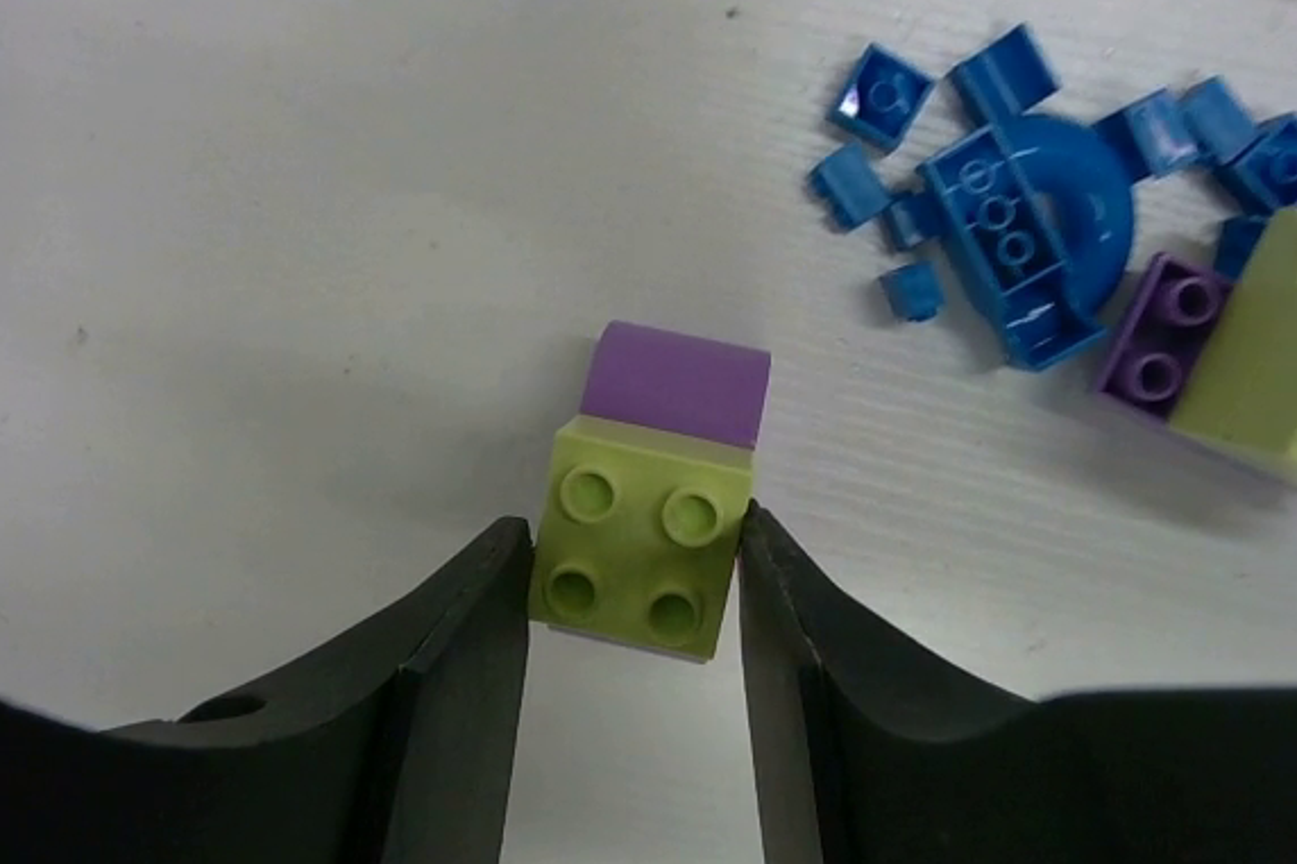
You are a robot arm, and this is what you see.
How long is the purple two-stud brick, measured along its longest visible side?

Approx. 2.9 centimetres.

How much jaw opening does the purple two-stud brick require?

Approx. 1.7 centimetres.

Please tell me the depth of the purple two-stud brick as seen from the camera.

Approx. 17.7 centimetres.

